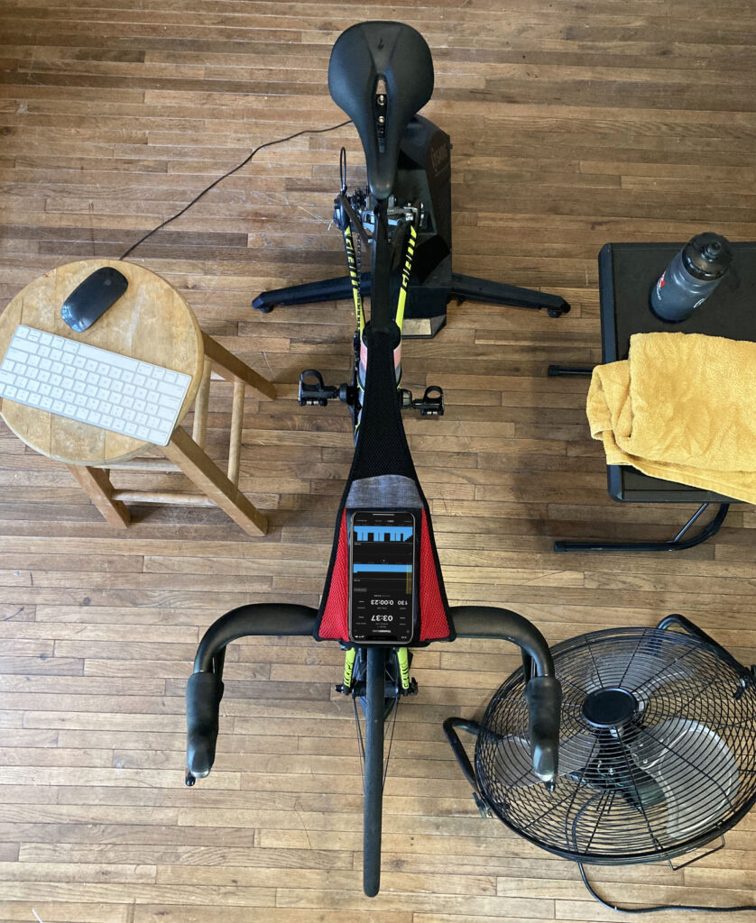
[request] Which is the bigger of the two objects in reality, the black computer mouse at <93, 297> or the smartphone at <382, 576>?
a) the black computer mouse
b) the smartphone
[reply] b)
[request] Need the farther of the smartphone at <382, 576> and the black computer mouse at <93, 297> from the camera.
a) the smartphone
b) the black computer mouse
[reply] b)
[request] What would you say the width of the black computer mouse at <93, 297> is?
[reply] 5 centimeters
